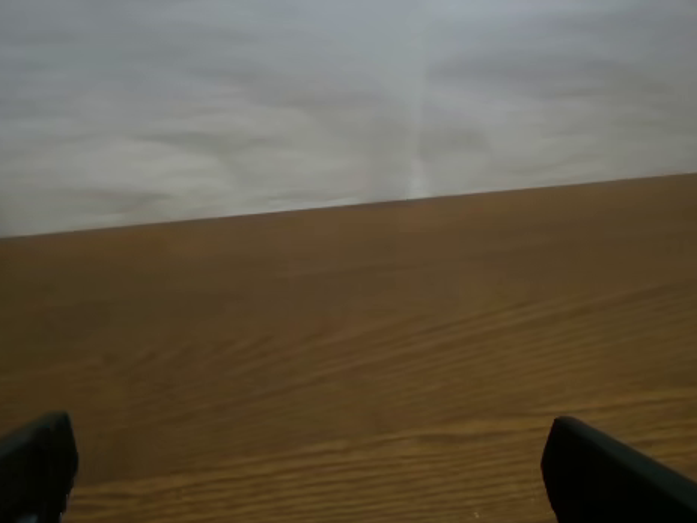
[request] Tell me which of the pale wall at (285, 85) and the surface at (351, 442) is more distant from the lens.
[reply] the pale wall at (285, 85)
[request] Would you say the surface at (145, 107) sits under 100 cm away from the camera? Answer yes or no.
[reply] yes
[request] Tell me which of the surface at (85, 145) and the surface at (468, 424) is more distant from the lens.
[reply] the surface at (85, 145)
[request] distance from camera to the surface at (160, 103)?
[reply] 54.6 cm
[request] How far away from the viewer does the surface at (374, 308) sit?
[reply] 45.3 cm
